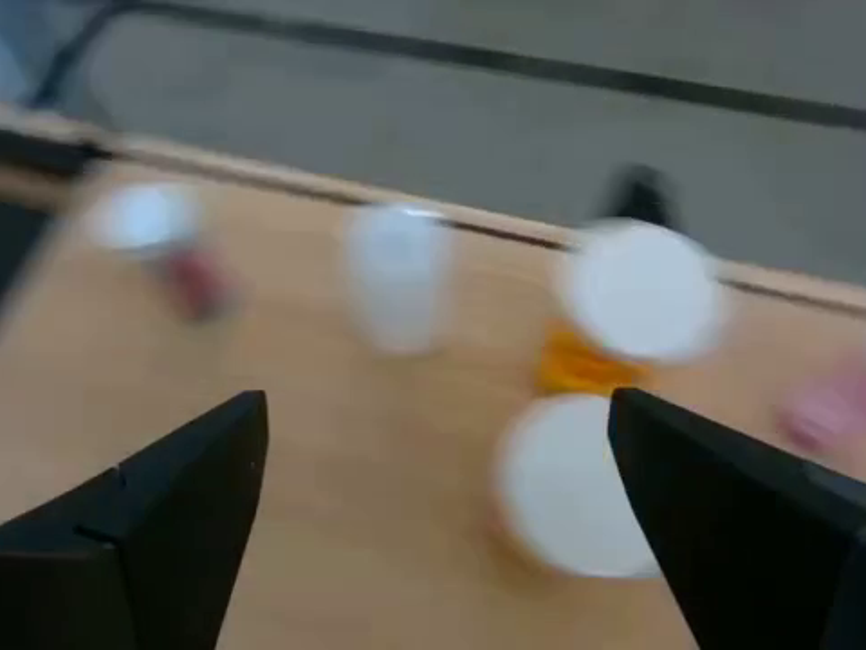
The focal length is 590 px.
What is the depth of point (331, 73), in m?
1.53
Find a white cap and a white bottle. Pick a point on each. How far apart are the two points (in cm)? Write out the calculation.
White cap: pixel (574, 524), depth ≈ 14.1 cm
White bottle: pixel (397, 242), depth ≈ 18.5 cm
Offset across the image ≈ 8.6 cm
Depth offset = 18.5 - 14.1 = 4.4 cm
Total distance = √(offset across the image² + depth offset²) = √(8.6² + 4.4²) = 9.7 cm
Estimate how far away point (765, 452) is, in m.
0.08
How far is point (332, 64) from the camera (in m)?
1.55
